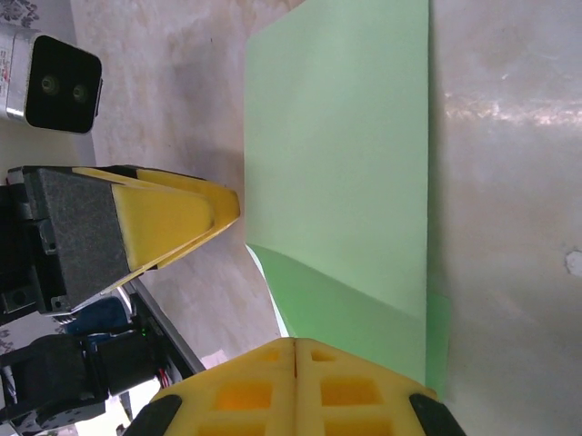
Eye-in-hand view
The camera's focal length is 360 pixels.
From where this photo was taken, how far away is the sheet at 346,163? 134 mm.
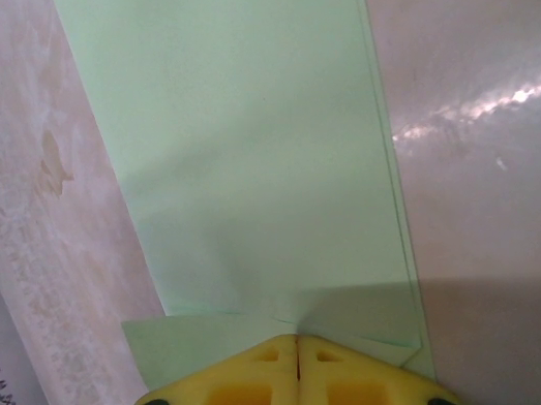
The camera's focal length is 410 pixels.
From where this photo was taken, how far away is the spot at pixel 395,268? 66 mm.
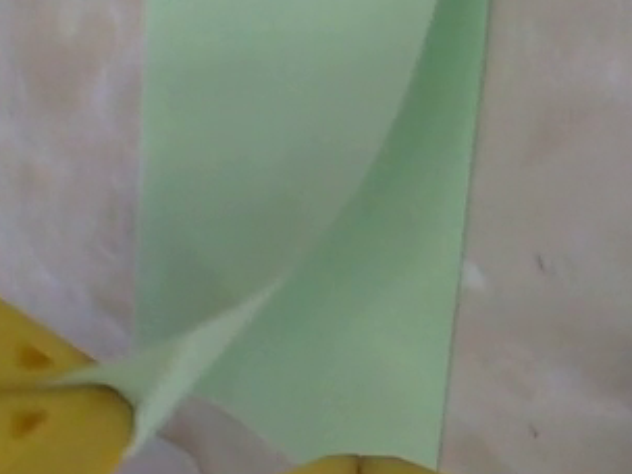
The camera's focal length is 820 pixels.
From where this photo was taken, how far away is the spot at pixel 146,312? 230 mm.
